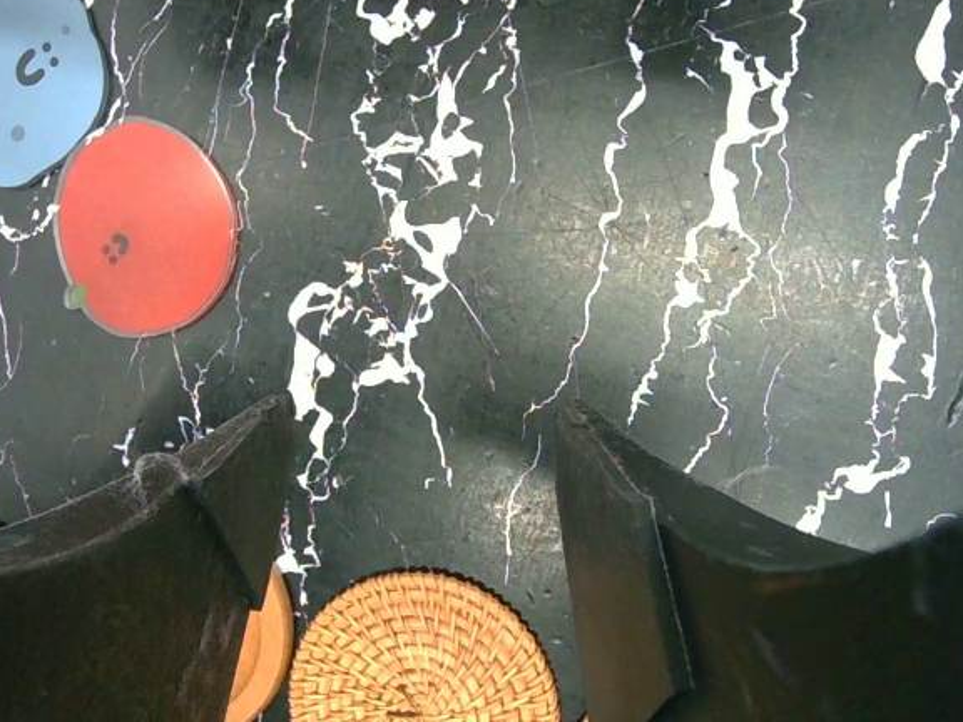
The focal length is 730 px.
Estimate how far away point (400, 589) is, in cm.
26.0
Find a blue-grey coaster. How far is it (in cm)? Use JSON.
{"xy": [24, 57], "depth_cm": 30.2}
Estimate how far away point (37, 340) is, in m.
0.302
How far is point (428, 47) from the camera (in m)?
0.265
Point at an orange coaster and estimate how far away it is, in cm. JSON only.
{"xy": [146, 213], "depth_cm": 29.0}
